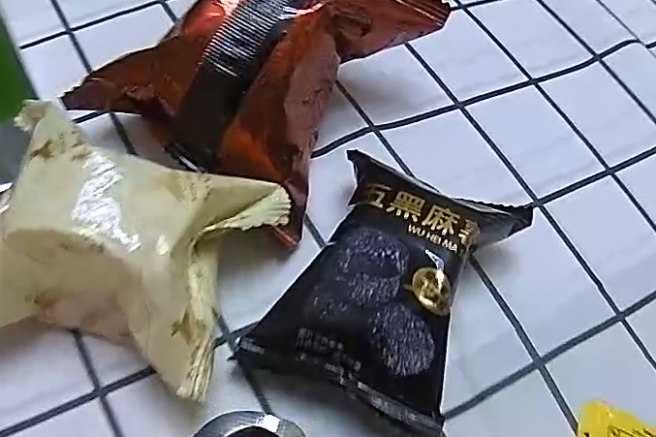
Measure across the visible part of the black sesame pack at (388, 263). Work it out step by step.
Real span: about 5.8 cm
Edge pixels: (336, 387), (423, 183)
Apparent span = sqrt((423 - 336)^2 + (387 - 183)^2) = 222 px
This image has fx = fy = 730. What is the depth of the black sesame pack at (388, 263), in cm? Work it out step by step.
Distance from the camera = focal length * real span / apparent span = 730 * 5.8 / 222 = 19.1 cm
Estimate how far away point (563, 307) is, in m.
0.209
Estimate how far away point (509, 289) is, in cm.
21.1
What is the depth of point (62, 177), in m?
0.164
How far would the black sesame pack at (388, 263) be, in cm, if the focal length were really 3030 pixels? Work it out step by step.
Distance from the camera = focal length * real span / apparent span = 3030 * 5.8 / 222 = 79.2 cm
